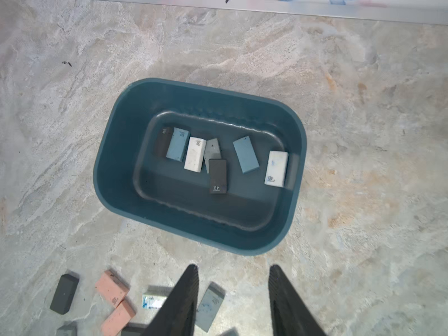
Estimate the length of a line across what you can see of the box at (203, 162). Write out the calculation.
Real span: about 24.5 cm
Edges: (103, 134), (299, 189)
Apparent span = sqrt((299 - 103)^2 + (189 - 134)^2) = 204 px
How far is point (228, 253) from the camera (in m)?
0.261
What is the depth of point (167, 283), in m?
0.266
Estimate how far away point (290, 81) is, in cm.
28.5
